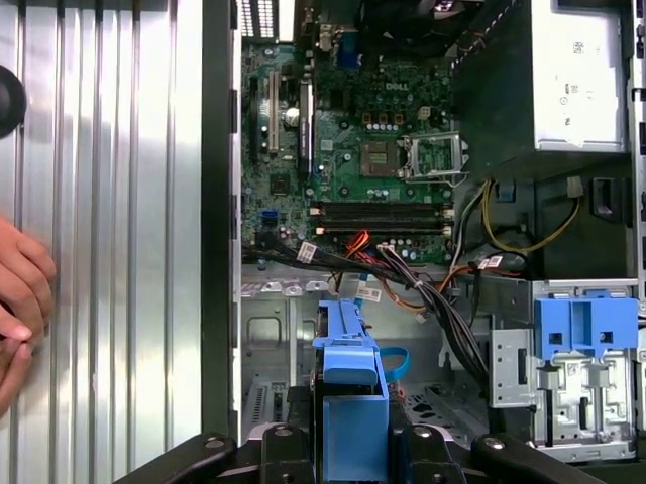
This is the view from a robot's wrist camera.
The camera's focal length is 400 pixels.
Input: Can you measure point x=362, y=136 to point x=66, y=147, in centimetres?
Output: 32.6 cm
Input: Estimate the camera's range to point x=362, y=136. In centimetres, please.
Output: 44.9 cm
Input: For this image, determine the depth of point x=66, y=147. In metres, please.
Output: 0.432 m
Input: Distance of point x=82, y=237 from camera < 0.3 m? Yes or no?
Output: No
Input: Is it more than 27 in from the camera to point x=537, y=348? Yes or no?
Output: No
